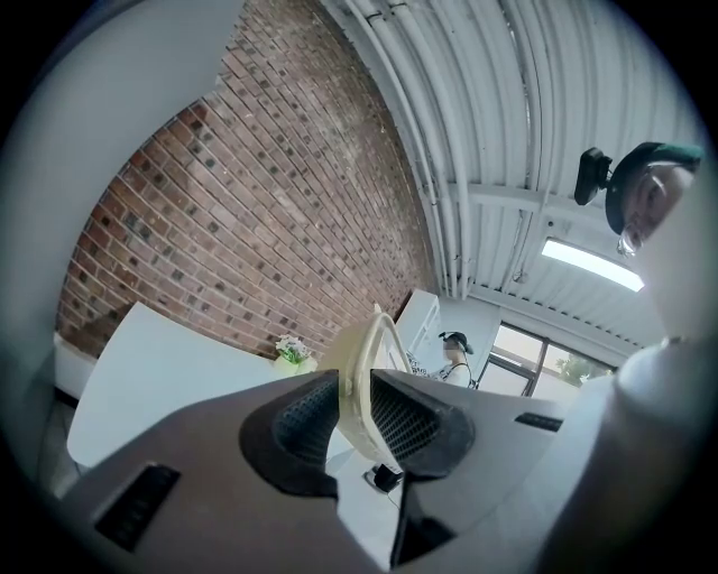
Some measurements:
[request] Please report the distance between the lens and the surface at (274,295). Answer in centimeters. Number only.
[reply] 77.5
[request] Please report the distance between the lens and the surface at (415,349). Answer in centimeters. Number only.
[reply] 162.3
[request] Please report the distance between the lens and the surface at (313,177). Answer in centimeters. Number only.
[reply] 72.9
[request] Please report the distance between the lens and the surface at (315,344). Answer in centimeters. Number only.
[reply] 106.4
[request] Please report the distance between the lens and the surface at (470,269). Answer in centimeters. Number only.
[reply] 226.0
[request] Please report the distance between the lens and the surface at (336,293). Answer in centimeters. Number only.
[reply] 106.2
